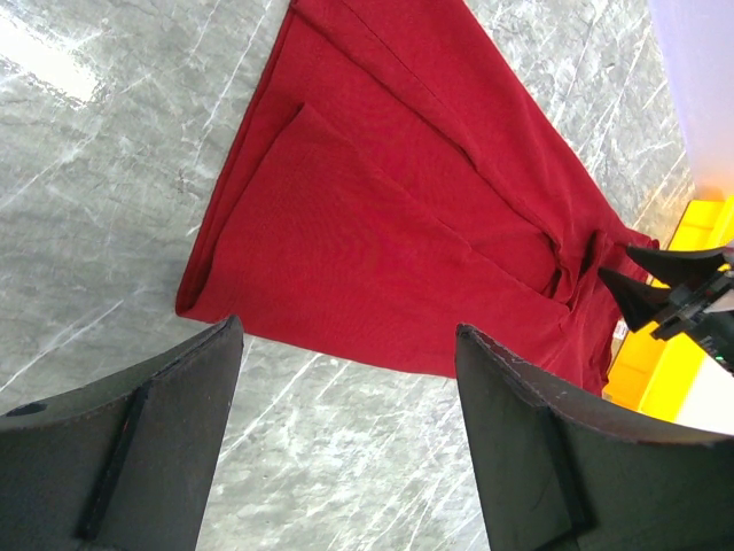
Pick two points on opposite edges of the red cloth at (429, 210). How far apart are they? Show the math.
True size ≈ 27.2 cm
Opposite edges: (389, 368), (477, 24)
Apparent size = √((477 − 389)² + (368 − 24)²) = 355 px
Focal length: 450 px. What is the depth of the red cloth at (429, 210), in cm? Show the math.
Distance from the camera = focal length × true size / apparent size = 450 × 27.2 / 355 = 34.5 cm
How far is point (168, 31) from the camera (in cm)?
21.8
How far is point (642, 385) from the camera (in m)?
0.659
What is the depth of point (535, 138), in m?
0.398
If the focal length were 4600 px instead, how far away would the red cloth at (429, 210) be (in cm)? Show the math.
Distance from the camera = focal length × true size / apparent size = 4600 × 27.2 / 355 = 352.5 cm
